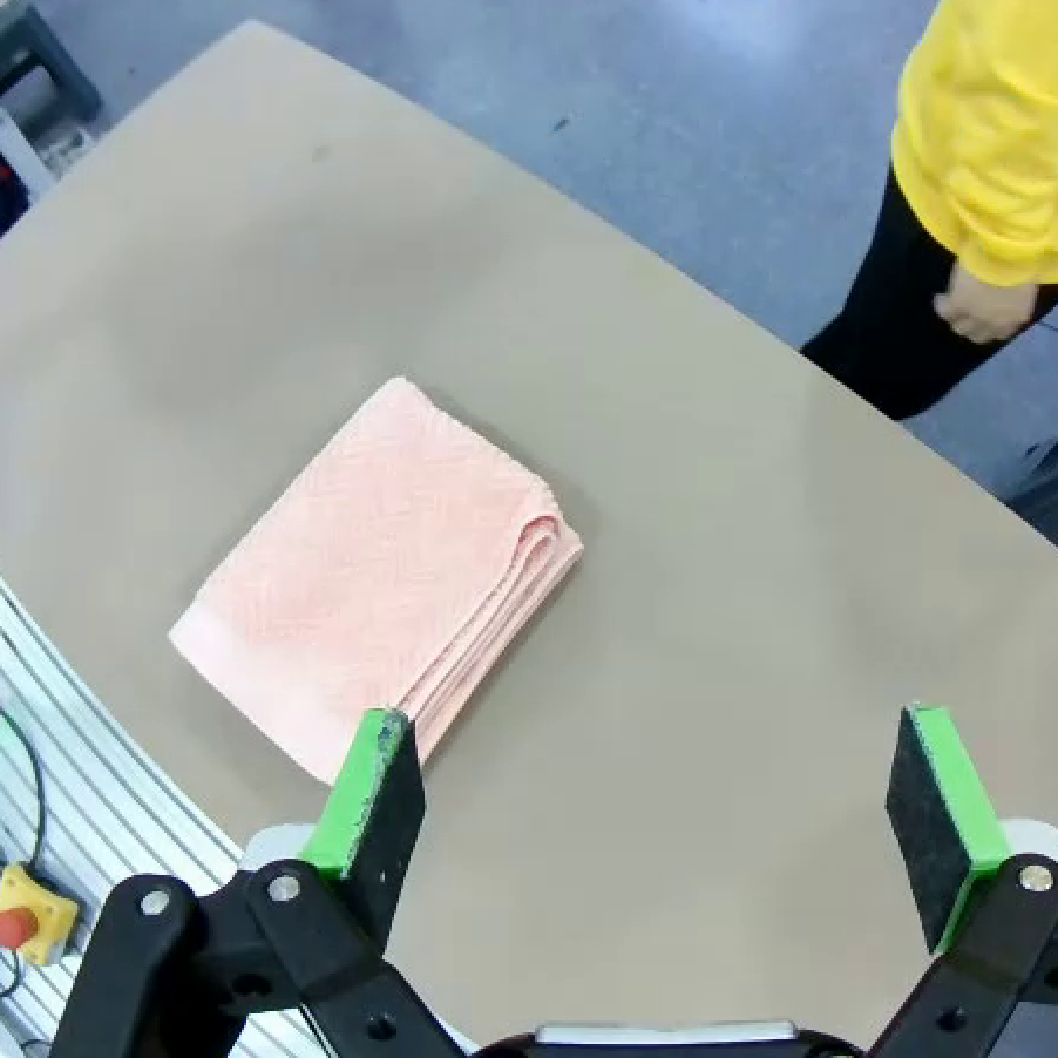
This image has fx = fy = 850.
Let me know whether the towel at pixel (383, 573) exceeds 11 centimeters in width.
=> yes
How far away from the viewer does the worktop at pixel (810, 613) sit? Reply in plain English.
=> The worktop at pixel (810, 613) lies at roughly 64.8 centimeters from the camera.
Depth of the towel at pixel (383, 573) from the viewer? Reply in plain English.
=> The towel at pixel (383, 573) sits 57.9 centimeters from the camera.
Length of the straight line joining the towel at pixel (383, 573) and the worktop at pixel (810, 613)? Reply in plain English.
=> The worktop at pixel (810, 613) lies at a distance from the towel at pixel (383, 573) of about 32.2 centimeters.
